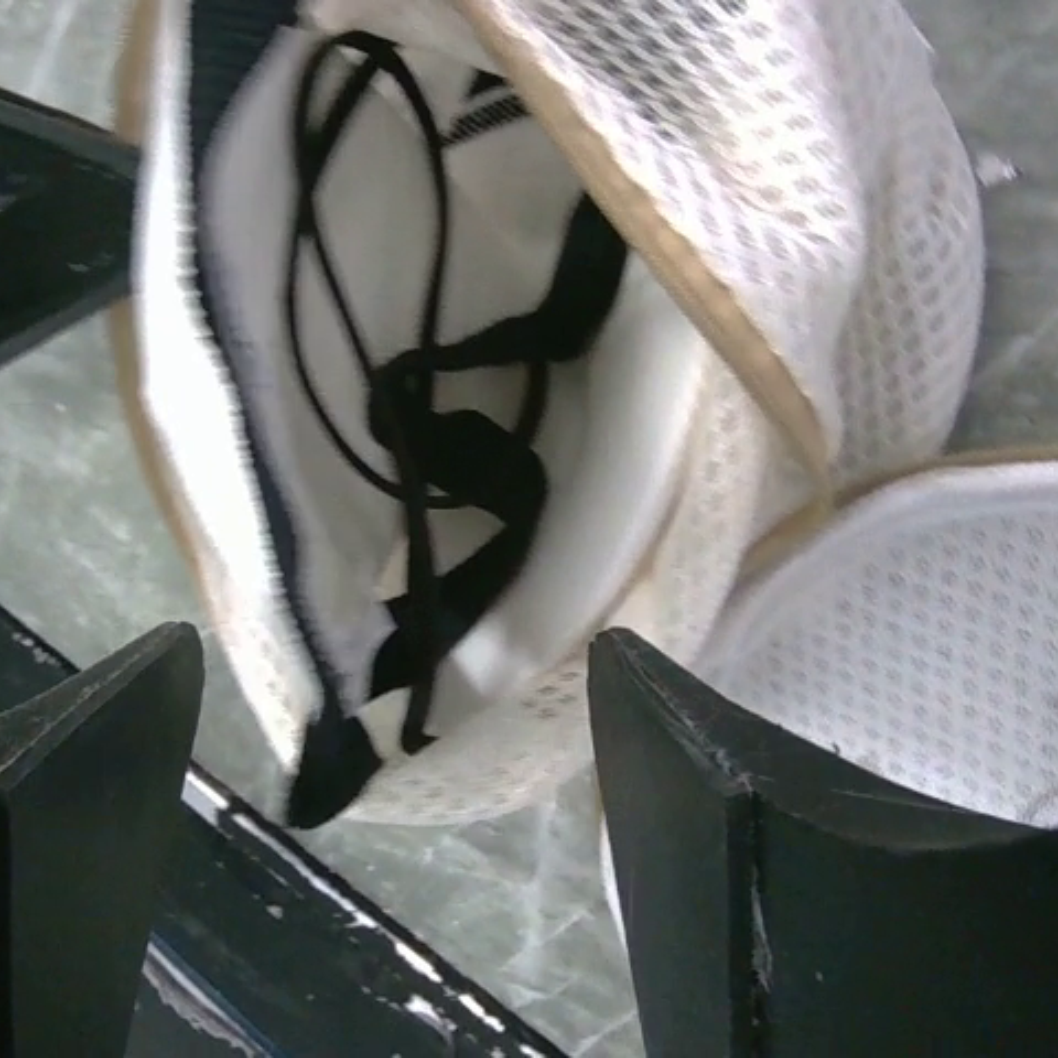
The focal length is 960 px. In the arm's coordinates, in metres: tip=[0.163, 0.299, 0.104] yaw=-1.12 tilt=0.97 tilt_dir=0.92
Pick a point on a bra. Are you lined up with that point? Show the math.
Bra: pixel (450, 441)
Going straight down, the gripper lands at: (627, 590)
Error right in the image: about -0.027 m
Error up in the image: about 0.034 m
Image right, in the arm's axes = (cos(yaw), sin(yaw)) = (cos(-1.12), sin(-1.12)) = (0.436, -0.900)
Image up, in the arm's axes = (-sin(yaw), cos(yaw)) = (0.900, 0.436)
Move = error right * image right + error up * image up = -0.027 * (0.436, -0.900) + 0.034 * (0.900, 0.436) = (0.019, 0.039) m
New position = tip + move = (0.163, 0.299) + (0.019, 0.039) = (0.182, 0.338) m
Distance to move = sqrt(0.019^2 + 0.039^2) = 0.043 m
Lined up (within 0.02 m)? 0.043 >= 0.02, so no
